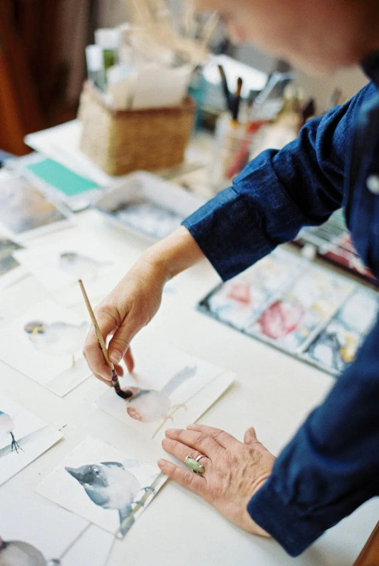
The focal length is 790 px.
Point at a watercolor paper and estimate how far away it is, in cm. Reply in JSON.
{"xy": [165, 390], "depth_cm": 101.2}
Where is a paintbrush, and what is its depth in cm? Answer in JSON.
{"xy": [102, 345], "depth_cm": 95.3}
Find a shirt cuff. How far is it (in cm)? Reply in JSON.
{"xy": [226, 233], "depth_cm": 102.7}
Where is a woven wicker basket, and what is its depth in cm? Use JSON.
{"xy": [133, 134], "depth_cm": 139.1}
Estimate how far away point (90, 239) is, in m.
1.26
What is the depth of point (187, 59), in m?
1.48
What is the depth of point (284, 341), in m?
1.12
